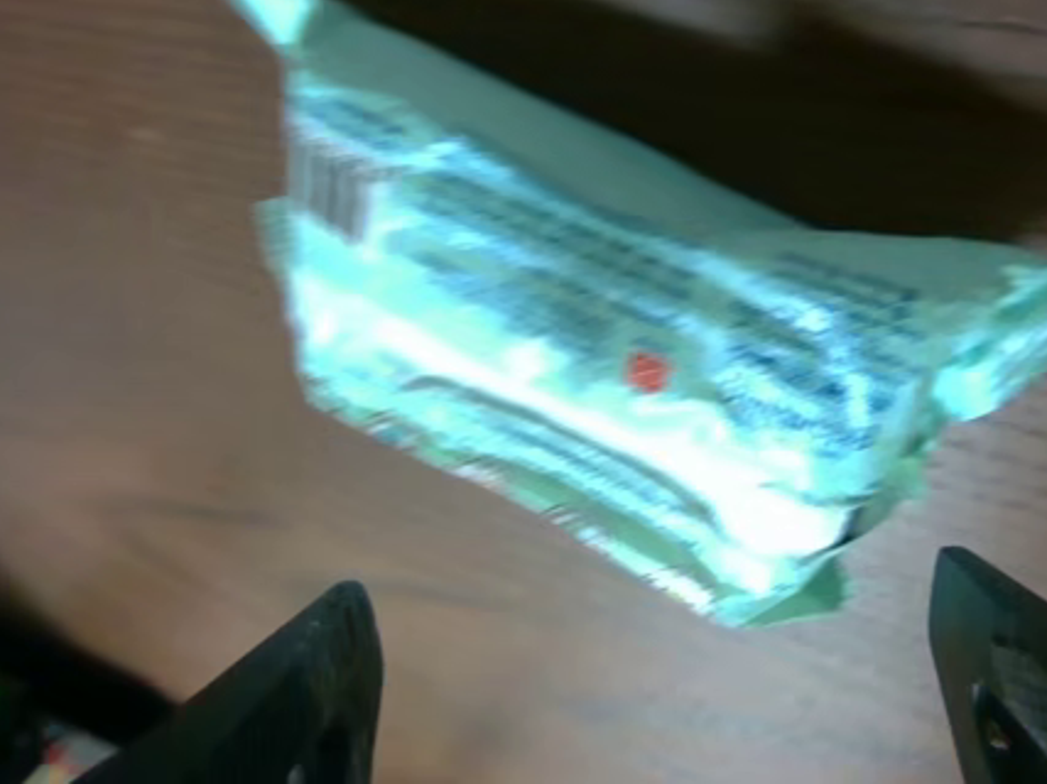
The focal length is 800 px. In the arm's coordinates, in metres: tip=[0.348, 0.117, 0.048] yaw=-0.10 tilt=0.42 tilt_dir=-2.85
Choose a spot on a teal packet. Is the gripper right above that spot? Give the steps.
Teal packet: pixel (682, 366)
Going straight down, the gripper lands at: (682, 522)
Offset right in the picture ≈ -0.002 m
Offset up in the picture ≈ 0.025 m
Picture right, in the arm's axes = (cos(yaw), sin(yaw)) = (cos(-0.10), sin(-0.10)) = (0.995, -0.100)
Picture up, in the arm's axes = (-sin(yaw), cos(yaw)) = (0.100, 0.995)
Move = offset right × picture right + offset up × picture up = -0.002 × (0.995, -0.100) + 0.025 × (0.100, 0.995) = (0.001, 0.025) m
New position = tip + move = (0.348, 0.117) + (0.001, 0.025) = (0.349, 0.142) m
Distance to move = √(0.001² + 0.025²) = 0.025 m
Lined up (within 0.02 m)? 0.025 ≥ 0.02, so no
